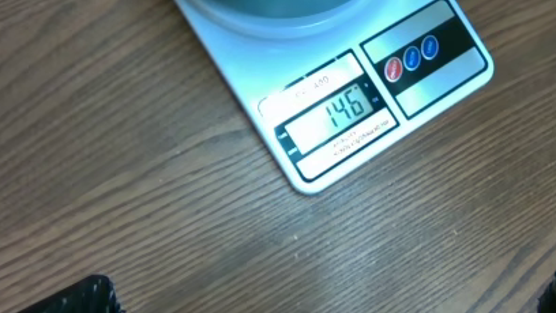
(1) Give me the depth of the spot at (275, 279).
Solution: 26.1 centimeters.
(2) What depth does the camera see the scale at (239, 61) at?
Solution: 26.5 centimeters.
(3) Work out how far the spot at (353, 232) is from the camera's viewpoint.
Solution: 26.5 centimeters.
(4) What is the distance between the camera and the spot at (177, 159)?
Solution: 27.6 centimeters.
